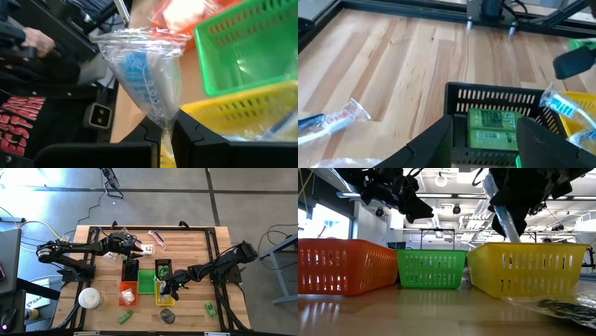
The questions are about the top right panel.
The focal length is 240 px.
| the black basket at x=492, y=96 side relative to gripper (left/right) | right |
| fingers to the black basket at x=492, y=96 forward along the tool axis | 229 mm |
